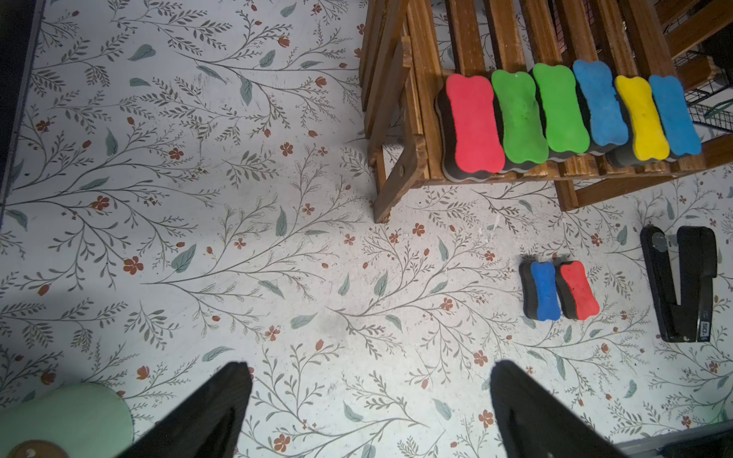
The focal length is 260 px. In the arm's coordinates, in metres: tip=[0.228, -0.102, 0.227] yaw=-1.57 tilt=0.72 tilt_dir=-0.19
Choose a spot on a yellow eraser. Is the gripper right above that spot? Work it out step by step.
Yellow eraser: at (635, 89)
Spot straight below the gripper: (336, 318)
Gap right in the image ≈ 0.229 m
Gap up in the image ≈ 0.178 m
Image right, in the arm's axes = (cos(yaw), sin(yaw)) = (cos(-1.57), sin(-1.57)) = (0.001, -1.000)
Image up, in the arm's axes = (-sin(yaw), cos(yaw)) = (1.000, 0.001)
Move = gap right × image right + gap up × image up = 0.229 × (0.001, -1.000) + 0.178 × (1.000, 0.001) = (0.178, -0.229) m
New position = tip + move = (0.228, -0.102) + (0.178, -0.229) = (0.406, -0.331) m
Distance to move = √(0.178² + (-0.229)²) = 0.290 m
Lined up (within 0.02 m)? 0.290 ≥ 0.02, so no
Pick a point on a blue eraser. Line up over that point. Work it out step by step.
Blue eraser: at (609, 129)
Spot straight below the gripper: (336, 318)
Gap right in the image ≈ 0.200 m
Gap up in the image ≈ 0.143 m
Image right, in the arm's axes = (cos(yaw), sin(yaw)) = (cos(-1.57), sin(-1.57)) = (0.001, -1.000)
Image up, in the arm's axes = (-sin(yaw), cos(yaw)) = (1.000, 0.001)
Move = gap right × image right + gap up × image up = 0.200 × (0.001, -1.000) + 0.143 × (1.000, 0.001) = (0.143, -0.200) m
New position = tip + move = (0.228, -0.102) + (0.143, -0.200) = (0.371, -0.302) m
Distance to move = √(0.143² + (-0.200)²) = 0.246 m
Lined up to begin with (within 0.02 m)? 0.246 ≥ 0.02, so no
